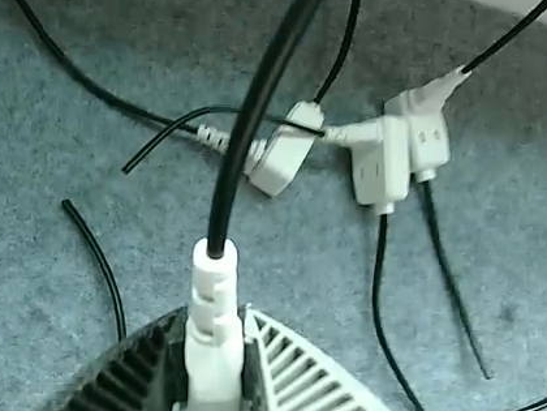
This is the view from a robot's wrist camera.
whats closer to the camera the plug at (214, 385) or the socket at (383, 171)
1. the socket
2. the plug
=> 2.
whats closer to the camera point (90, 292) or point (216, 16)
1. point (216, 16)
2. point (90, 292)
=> 2.
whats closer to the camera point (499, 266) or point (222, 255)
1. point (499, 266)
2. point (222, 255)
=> 2.
